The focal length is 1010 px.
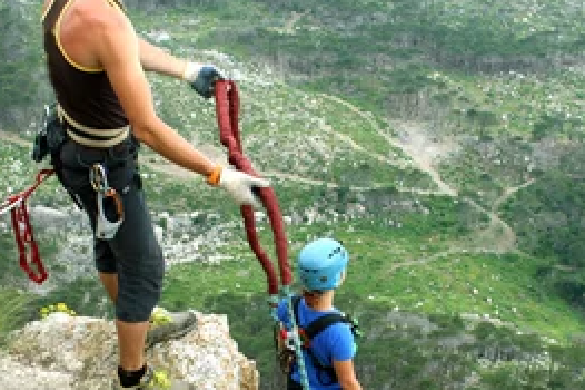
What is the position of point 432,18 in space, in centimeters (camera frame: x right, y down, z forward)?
(816, -1013, 5945)

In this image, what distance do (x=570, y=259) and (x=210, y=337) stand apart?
35.1 metres

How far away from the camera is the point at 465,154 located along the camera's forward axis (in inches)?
1824

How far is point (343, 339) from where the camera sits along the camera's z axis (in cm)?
601

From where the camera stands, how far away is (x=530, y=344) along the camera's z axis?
30.8 m

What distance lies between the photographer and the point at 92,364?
6510 mm

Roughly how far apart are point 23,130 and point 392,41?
22.2m

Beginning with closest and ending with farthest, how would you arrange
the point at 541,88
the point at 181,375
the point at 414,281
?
the point at 181,375, the point at 414,281, the point at 541,88

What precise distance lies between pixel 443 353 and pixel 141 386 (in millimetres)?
23206

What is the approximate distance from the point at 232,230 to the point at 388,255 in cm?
598

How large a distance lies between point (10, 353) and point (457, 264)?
32485 millimetres

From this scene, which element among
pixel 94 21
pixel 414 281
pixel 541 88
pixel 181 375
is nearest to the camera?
pixel 94 21

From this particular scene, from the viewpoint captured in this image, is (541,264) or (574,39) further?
(574,39)

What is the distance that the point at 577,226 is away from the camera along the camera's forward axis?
134 ft

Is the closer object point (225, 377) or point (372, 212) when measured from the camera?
point (225, 377)

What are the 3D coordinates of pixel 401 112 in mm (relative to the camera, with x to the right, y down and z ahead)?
(5341, -3983, 49651)

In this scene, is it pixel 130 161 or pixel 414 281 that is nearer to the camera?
pixel 130 161

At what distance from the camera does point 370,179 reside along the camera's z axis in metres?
43.0

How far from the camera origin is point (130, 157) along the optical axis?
5.52m

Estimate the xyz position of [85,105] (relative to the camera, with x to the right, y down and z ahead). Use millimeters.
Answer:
(-1036, -440, 5171)

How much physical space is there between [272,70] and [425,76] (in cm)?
791

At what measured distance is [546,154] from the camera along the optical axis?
45925 mm

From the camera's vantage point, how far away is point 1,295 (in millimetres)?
7356
